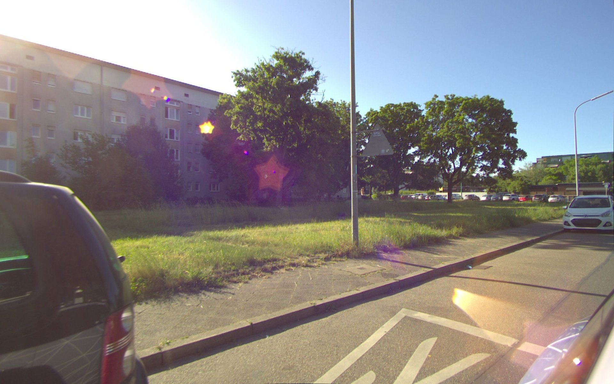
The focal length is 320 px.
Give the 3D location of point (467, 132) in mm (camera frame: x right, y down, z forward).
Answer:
(20399, -6586, 39315)

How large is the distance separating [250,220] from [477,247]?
9.15 meters

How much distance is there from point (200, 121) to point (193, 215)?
34021 millimetres

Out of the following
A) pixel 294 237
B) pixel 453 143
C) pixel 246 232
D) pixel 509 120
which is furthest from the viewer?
pixel 453 143

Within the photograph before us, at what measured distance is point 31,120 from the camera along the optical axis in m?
32.4

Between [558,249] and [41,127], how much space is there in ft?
140

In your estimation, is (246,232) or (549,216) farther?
(549,216)

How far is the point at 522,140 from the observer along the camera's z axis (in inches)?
1497

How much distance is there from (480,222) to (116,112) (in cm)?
4039

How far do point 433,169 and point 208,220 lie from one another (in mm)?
35300

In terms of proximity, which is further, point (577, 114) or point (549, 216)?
point (577, 114)

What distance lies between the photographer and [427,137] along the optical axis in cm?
4080

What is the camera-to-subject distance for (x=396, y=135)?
2216 inches

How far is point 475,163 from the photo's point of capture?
36725mm

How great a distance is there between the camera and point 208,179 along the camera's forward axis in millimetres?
46833

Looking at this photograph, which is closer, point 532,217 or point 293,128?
point 532,217

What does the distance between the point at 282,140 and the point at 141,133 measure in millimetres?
13139

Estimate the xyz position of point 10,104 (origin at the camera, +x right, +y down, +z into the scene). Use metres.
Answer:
(-29.61, -8.14, 32.14)

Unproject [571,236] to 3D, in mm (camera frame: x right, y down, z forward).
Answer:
(9568, 1656, 11316)

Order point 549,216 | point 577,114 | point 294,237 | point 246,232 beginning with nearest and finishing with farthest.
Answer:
1. point 294,237
2. point 246,232
3. point 549,216
4. point 577,114

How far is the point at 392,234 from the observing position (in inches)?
353

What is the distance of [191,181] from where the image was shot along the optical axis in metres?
45.0

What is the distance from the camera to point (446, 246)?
348 inches
